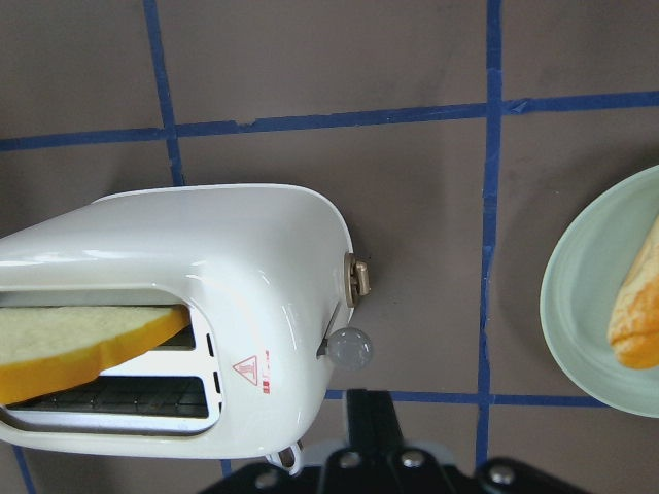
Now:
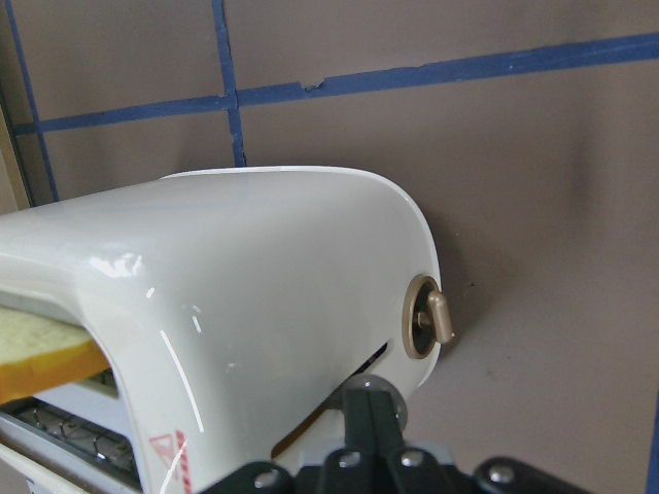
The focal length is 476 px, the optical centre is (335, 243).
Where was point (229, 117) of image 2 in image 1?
[168, 146]
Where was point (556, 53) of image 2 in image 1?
[414, 112]
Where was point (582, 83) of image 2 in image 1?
[429, 130]
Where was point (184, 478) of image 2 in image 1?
[265, 381]
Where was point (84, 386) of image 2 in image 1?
[158, 349]
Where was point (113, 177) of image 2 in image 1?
[29, 199]
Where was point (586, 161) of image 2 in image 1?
[433, 175]
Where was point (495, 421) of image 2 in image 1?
[388, 347]
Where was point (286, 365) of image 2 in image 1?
[309, 306]
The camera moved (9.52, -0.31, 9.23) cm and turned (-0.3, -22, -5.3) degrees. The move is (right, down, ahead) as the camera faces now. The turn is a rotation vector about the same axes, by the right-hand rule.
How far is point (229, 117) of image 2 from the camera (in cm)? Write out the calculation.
Match in image 1: (168, 146)
Lens distortion: small
With the camera's turn undone = (168, 146) rotated by (0.3, 22, 5.3) degrees = (366, 143)
Shift in x = 366 - 229 = 137 px
Pixels from centre = 366 - 335 = 31 px
Depth = (focal length × move right - pixels from centre × move ahead) / shift = (476 × 9.52 - 31 × 9.23) / 137 = (4531.52 - 286.13) / 137 = 4245.39 / 137 = 31.0 cm
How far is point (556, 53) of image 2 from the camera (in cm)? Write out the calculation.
Match in image 1: (414, 112)
Lens distortion: small
With the camera's turn undone = (414, 112) rotated by (0.3, 22, 5.3) degrees = (641, 106)
Shift in x = 641 - 556 = 85 px
Pixels from centre = 641 - 335 = 306 px
Depth = (focal length × move right - pixels from centre × move ahead) / shift = (476 × 9.52 - 306 × 9.23) / 85 = (4531.52 - 2824.38) / 85 = 1707.14 / 85 = 20.1 cm
